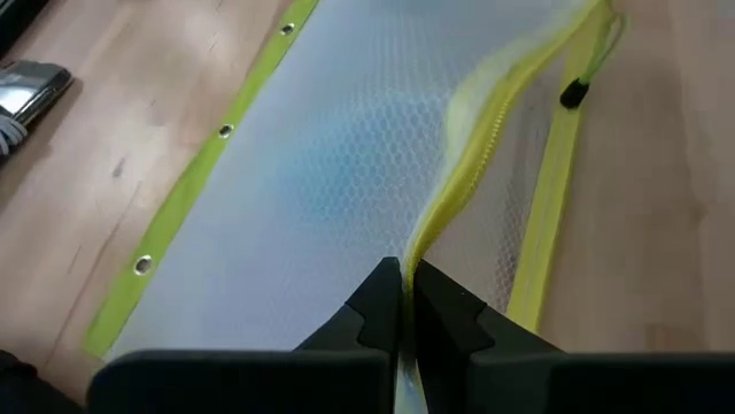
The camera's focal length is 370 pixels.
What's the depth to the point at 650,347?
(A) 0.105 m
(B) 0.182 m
B

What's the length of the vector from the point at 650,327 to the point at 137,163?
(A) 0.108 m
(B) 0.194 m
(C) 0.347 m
C

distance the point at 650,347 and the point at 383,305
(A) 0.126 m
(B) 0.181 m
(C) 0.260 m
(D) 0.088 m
B

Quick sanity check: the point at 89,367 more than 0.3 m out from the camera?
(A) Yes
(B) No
B

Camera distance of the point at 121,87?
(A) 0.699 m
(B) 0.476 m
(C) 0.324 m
C

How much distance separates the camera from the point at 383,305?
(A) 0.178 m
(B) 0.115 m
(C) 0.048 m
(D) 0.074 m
D

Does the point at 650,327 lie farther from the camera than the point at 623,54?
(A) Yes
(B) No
B

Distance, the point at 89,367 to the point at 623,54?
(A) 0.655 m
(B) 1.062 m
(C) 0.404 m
C

